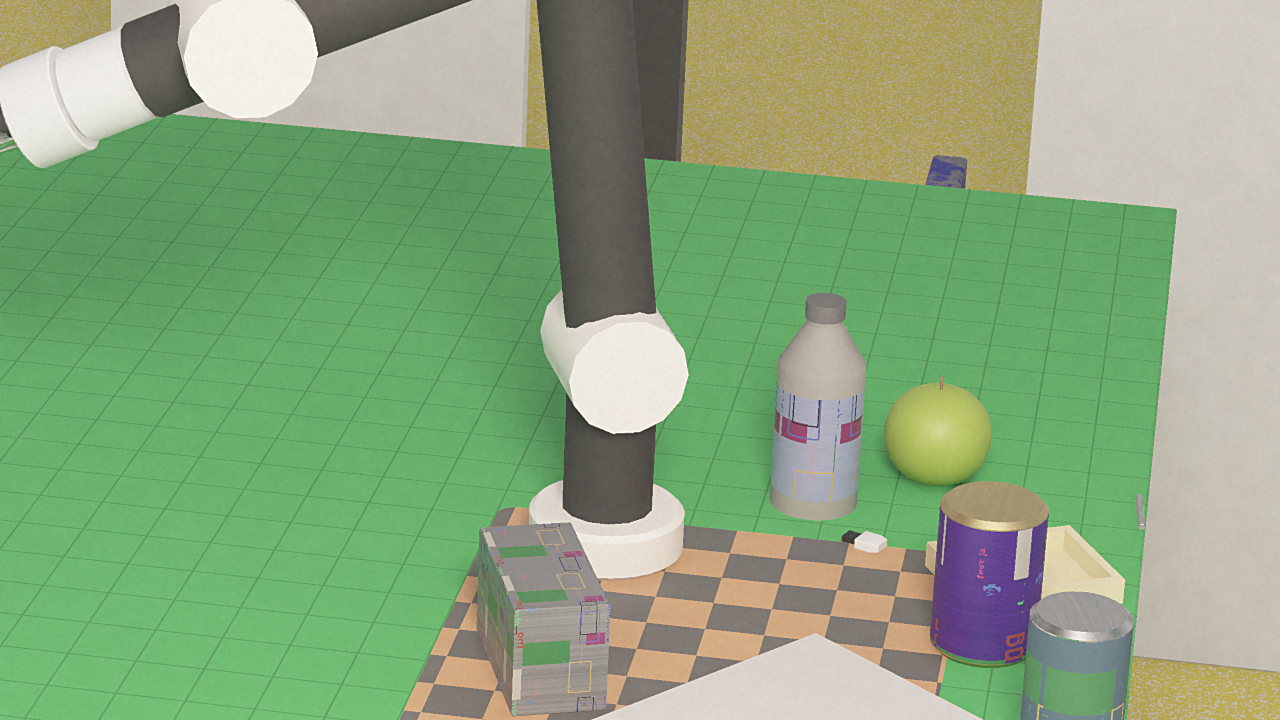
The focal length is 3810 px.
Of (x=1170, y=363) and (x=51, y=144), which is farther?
(x=1170, y=363)

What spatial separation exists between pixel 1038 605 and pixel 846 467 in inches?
15.89

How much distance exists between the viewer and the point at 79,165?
344.5cm

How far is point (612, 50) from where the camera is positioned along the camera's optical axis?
257.1 cm

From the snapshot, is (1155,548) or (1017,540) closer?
(1017,540)

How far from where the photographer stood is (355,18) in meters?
2.465

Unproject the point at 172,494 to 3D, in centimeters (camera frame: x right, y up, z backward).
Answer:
(-34.4, -9.9, -280.9)

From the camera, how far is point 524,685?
2505 millimetres

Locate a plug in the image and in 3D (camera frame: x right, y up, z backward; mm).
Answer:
(865, 541), at (164, -132, -2766)

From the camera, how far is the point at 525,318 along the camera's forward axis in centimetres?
315.2

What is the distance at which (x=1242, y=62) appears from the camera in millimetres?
4123

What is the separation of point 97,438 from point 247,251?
40.8cm

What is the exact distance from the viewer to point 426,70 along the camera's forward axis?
509.7cm

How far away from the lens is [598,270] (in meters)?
2.633

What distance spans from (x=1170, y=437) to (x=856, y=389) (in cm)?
158.0

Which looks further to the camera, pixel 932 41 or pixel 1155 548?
pixel 932 41

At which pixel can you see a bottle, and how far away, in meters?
(818, 416), 2.781 meters

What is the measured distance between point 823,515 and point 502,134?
2.361 meters

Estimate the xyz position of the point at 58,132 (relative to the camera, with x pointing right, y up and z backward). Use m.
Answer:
(-0.376, 0.147, -2.463)
